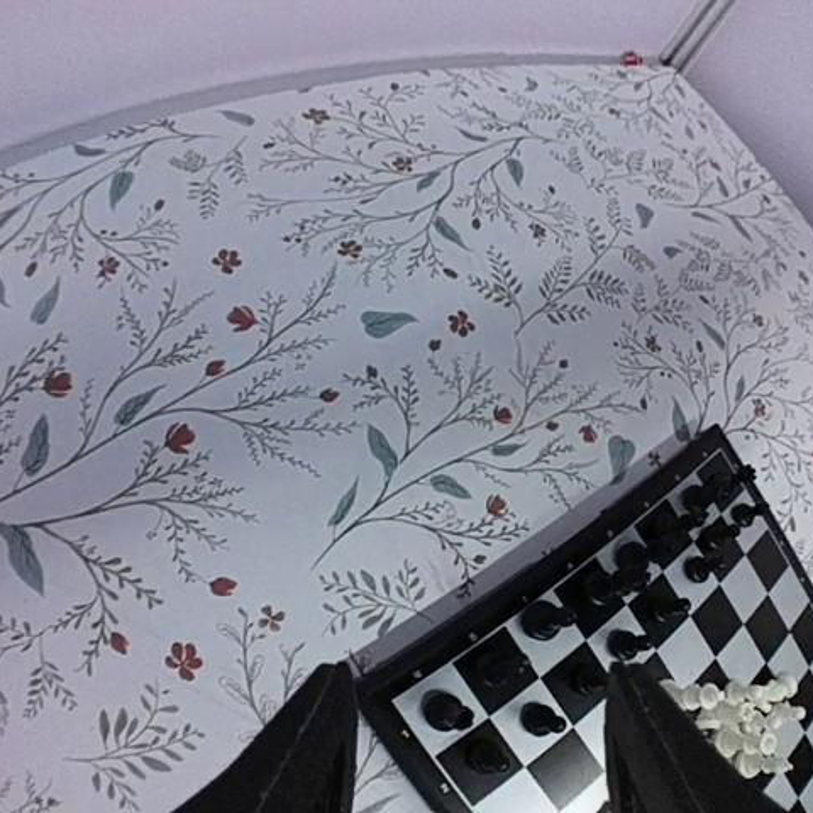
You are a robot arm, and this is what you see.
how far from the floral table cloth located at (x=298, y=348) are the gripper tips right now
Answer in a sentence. Measured at the fingertips, my distance to the floral table cloth is 238 mm.
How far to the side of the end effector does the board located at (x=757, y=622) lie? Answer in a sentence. The side offset from the fingertips to the board works out to 171 mm right.
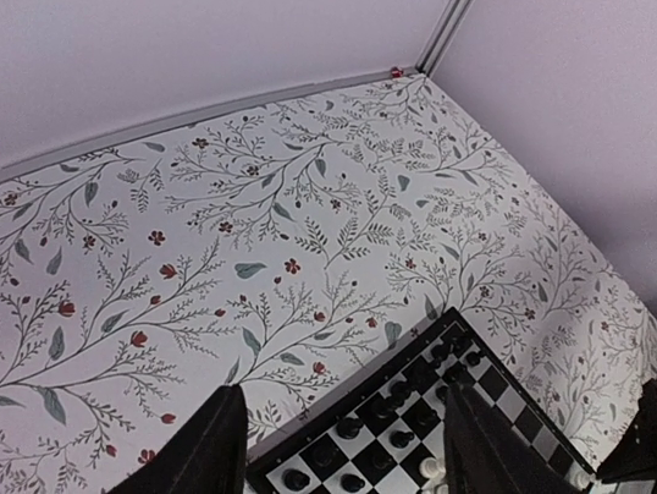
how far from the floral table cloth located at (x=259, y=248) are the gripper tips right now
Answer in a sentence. Measured at the fingertips, my distance to the floral table cloth is 341 mm.
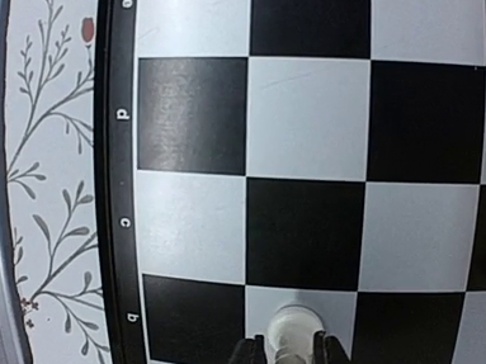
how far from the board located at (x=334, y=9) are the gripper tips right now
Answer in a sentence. Measured at the fingertips, my distance to the board is 86 mm.
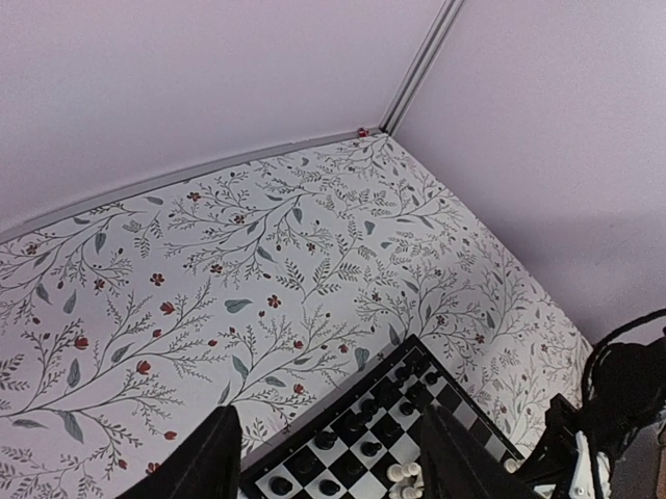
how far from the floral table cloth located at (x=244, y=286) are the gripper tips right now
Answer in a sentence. Measured at the fingertips, my distance to the floral table cloth is 338 mm.
